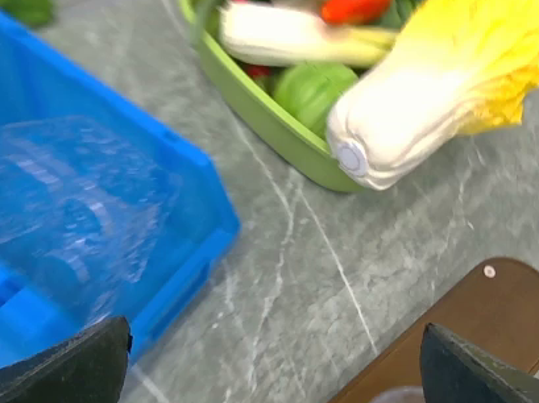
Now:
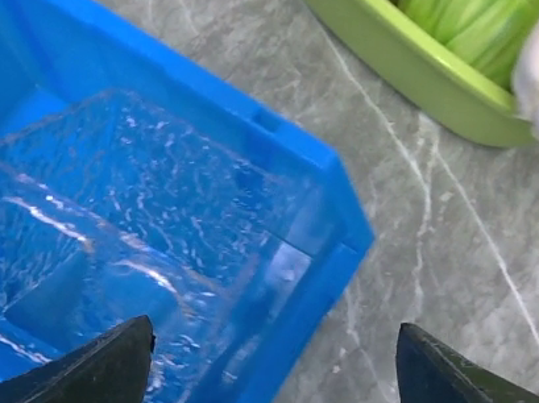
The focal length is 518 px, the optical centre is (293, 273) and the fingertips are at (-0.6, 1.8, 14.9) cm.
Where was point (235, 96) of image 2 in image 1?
[153, 122]
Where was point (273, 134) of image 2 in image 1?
[173, 144]
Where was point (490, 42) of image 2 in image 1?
[320, 116]
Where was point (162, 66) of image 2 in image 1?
[109, 101]
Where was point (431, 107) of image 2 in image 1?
[295, 161]
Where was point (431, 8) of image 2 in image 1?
[287, 96]
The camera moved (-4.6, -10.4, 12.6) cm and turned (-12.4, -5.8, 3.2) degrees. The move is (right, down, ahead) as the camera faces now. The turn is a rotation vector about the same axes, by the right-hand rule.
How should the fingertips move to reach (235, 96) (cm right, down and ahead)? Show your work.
Match in image 1: (153, 122)
Lens distortion: small
With the camera's turn undone = (153, 122) rotated by (12.4, 5.8, -3.2) degrees = (186, 3)
Shift in y = 3 - 96 = -93 px
Pixels from centre = 3 - 273 = -270 px
Depth = (focal length * move down - pixels from centre * move ahead) / shift = (518 * (-10.4) - (-270) * 12.6) / (-93) = (-5387.2 - (-3402)) / (-93) = -1985.2 / (-93) = 21.3 cm
Right of the camera = (x - centre x) * depth / focal length = (235 - 293) * 21.3 / 518 = -2.4 cm
Down from the camera = (y - centre y) * depth / focal length = (96 - 273) * 21.3 / 518 = -7.3 cm
Offset = (right, down, depth) - fingertips = (-2.4, -7.3, 21.3) - (-0.6, 1.8, 14.9) = (-1.8, -9.1, 6.4) cm
Is that point where the fingertips would close? no
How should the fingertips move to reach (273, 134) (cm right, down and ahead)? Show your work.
Match in image 1: (173, 144)
Lens distortion: small
With the camera's turn undone = (173, 144) rotated by (12.4, 5.8, -3.2) degrees = (209, 26)
Shift in y = 26 - 134 = -108 px
Pixels from centre = 26 - 273 = -247 px
Depth = (focal length * move down - pixels from centre * move ahead) / shift = (518 * (-10.4) - (-247) * 12.6) / (-108) = (-5387.2 - (-3112.2)) / (-108) = -2275 / (-108) = 21.1 cm
Right of the camera = (x - centre x) * depth / focal length = (273 - 293) * 21.1 / 518 = -0.8 cm
Down from the camera = (y - centre y) * depth / focal length = (134 - 273) * 21.1 / 518 = -5.7 cm
Offset = (right, down, depth) - fingertips = (-0.8, -5.7, 21.1) - (-0.6, 1.8, 14.9) = (-0.2, -7.5, 6.2) cm
Is that point where the fingertips would close? no
